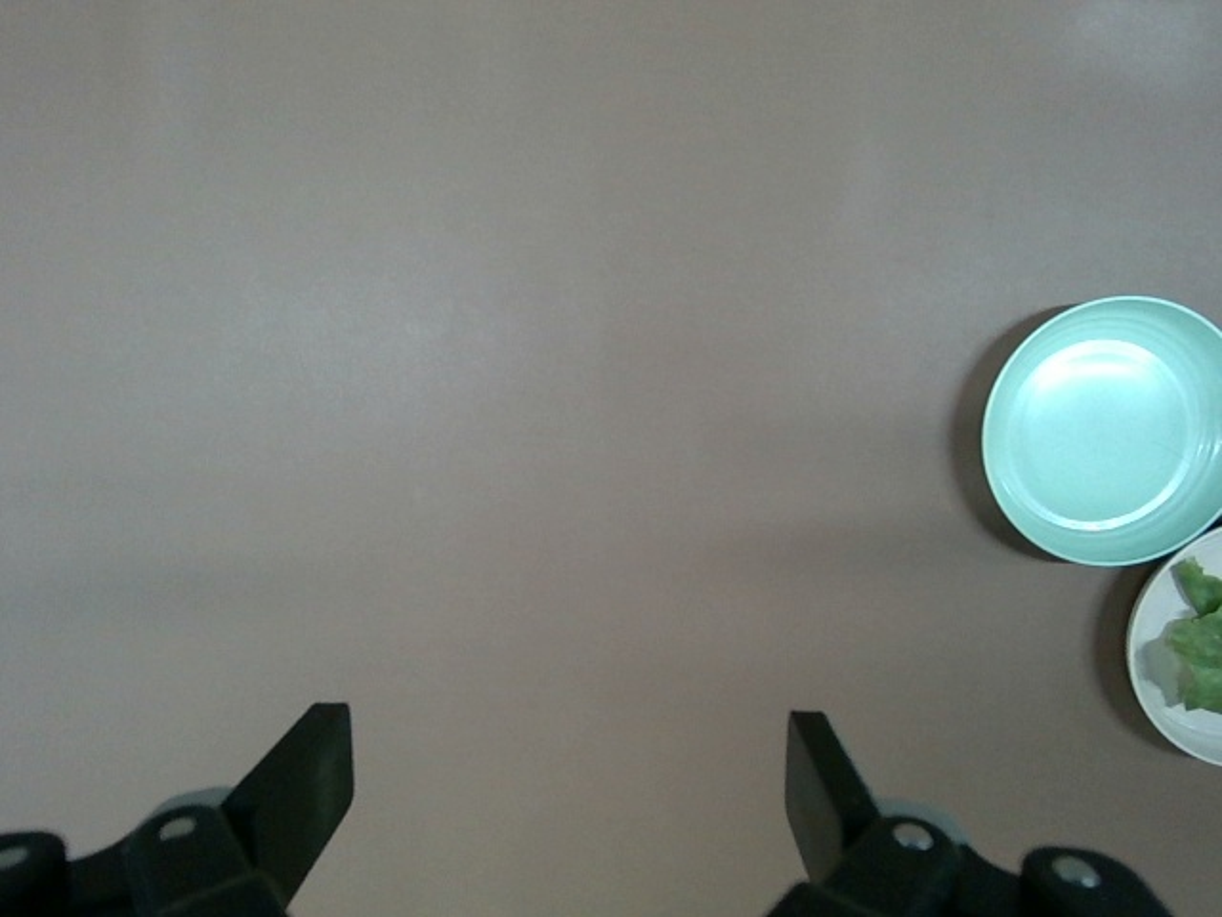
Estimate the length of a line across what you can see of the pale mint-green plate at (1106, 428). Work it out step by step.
True size ~ 19.9 cm
Opposite edges: (1101, 298), (1101, 566)
Apparent size = 566 - 298 = 268 px
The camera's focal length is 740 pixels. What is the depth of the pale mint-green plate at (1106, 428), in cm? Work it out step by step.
Depth = focal length * true size / apparent size = 740 * 19.9 / 268 = 54.9 cm
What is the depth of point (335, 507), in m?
0.580
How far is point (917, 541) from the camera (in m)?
0.576
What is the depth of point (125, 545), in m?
0.587
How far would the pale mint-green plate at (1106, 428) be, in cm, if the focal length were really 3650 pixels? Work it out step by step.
Depth = focal length * true size / apparent size = 3650 * 19.9 / 268 = 271.0 cm
